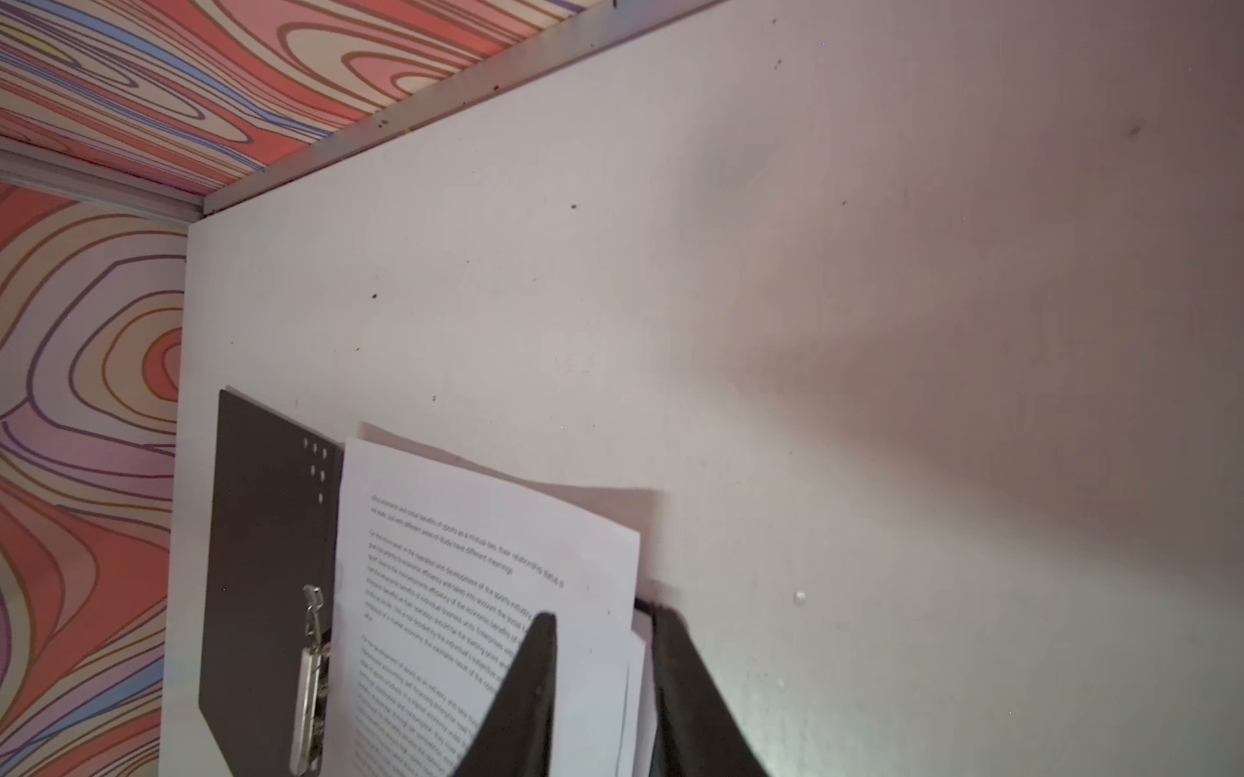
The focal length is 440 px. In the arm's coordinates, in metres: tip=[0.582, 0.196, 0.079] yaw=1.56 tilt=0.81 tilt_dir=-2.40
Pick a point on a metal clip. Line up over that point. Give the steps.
Metal clip: pixel (313, 670)
Going straight down, the gripper lands at: (707, 559)
Offset right in the picture ≈ -0.253 m
Offset up in the picture ≈ -0.100 m
Picture right, in the arm's axes = (cos(yaw), sin(yaw)) = (cos(1.56), sin(1.56)) = (0.011, 1.000)
Picture up, in the arm's axes = (-sin(yaw), cos(yaw)) = (-1.000, 0.011)
Move = offset right * picture right + offset up * picture up = -0.253 * (0.011, 1.000) + (-0.100) * (-1.000, 0.011) = (0.097, -0.254) m
New position = tip + move = (0.582, 0.196) + (0.097, -0.254) = (0.679, -0.058) m
Length of the move = sqrt(0.097^2 + (-0.254)^2) = 0.272 m
Lined up already (within 0.02 m)? 0.272 >= 0.02, so no
